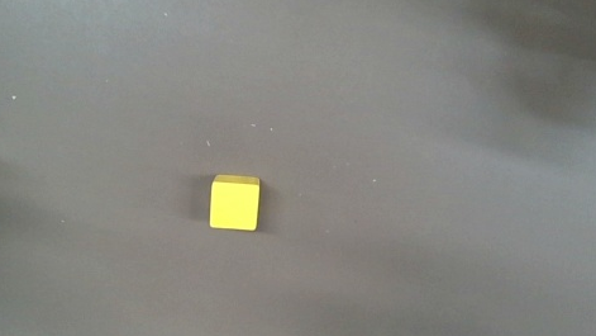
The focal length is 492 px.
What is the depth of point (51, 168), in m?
0.56
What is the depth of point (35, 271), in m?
0.58
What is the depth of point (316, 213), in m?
0.57
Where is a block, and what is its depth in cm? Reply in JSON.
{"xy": [234, 203], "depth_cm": 51.6}
